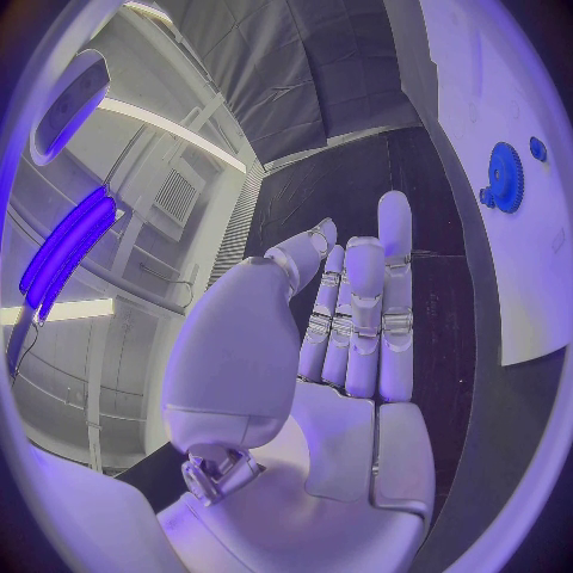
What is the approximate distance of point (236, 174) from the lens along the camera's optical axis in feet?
6.199

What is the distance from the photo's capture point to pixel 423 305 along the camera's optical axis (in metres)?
0.521

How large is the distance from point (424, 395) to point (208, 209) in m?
2.544

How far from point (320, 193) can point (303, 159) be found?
421 millimetres

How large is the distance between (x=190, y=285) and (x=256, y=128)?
130.1 cm

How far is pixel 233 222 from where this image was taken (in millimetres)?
1391

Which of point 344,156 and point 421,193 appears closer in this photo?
point 421,193

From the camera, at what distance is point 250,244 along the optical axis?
1.139 meters

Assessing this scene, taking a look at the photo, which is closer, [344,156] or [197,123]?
[344,156]

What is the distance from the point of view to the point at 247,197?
4.620ft

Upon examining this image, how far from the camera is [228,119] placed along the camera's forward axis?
1.994 metres

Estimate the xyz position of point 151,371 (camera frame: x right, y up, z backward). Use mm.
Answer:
(-1610, -783, -1375)

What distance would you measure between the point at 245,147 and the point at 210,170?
603 mm

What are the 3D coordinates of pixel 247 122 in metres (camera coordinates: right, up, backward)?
(-0.320, 1.023, -0.973)

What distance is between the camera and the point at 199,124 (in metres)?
1.444

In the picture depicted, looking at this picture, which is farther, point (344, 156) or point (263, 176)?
point (263, 176)

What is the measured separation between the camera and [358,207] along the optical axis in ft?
2.444

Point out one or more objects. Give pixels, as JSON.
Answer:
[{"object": "board", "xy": [478, 85]}, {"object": "gear", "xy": [505, 176]}]
